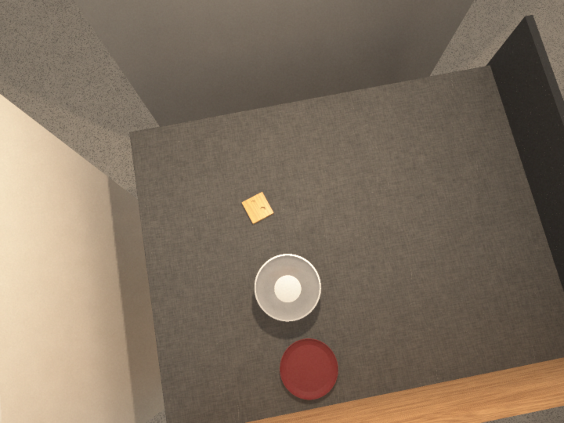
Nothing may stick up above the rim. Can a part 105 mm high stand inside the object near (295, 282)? no
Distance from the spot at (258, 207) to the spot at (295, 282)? 222 mm
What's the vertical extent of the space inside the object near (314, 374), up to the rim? 12 mm
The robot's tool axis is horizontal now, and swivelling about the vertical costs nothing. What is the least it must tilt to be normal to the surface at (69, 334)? 0 deg
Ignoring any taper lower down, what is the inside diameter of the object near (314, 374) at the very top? 142 mm
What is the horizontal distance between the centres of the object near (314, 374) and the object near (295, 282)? 203 mm
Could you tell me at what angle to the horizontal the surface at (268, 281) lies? 45 deg
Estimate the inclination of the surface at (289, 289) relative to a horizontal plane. 0 deg
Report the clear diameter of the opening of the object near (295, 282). 157 mm
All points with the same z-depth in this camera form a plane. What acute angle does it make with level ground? 13 deg
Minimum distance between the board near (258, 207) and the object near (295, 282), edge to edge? 123 mm
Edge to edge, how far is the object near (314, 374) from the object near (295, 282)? 62 mm
